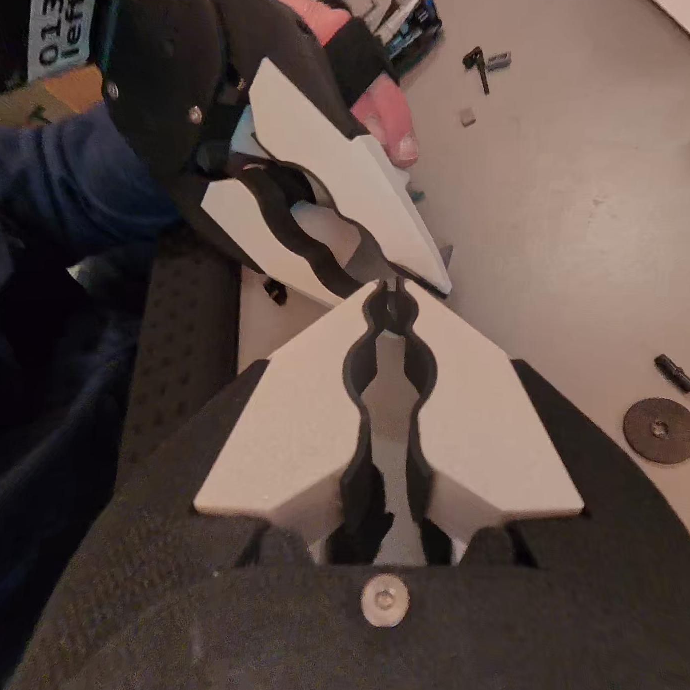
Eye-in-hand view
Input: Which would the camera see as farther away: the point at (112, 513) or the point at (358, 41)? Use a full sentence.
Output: Of the point at (112, 513) and the point at (358, 41), the one sitting further away is the point at (358, 41).
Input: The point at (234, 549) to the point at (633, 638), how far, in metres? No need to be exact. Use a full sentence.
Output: The segment joining the point at (234, 549) and the point at (633, 638) has a length of 0.05 metres.
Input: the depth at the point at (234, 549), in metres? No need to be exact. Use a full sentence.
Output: The camera sees the point at (234, 549) at a depth of 0.06 metres.
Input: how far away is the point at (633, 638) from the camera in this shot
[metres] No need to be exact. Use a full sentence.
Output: The point at (633, 638) has a depth from the camera of 0.04 metres.
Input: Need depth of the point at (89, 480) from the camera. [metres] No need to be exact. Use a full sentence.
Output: The point at (89, 480) lies at roughly 0.34 metres from the camera.
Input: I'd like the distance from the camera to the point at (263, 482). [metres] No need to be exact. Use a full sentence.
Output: The photo places the point at (263, 482) at a depth of 0.07 metres.
